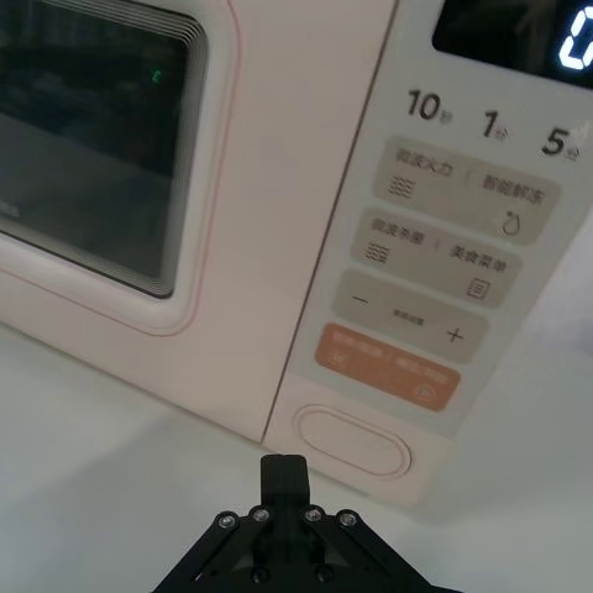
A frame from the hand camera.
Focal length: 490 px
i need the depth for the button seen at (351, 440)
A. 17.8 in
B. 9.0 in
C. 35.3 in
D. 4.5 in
B
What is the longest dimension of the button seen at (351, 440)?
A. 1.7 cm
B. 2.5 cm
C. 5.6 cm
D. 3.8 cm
C
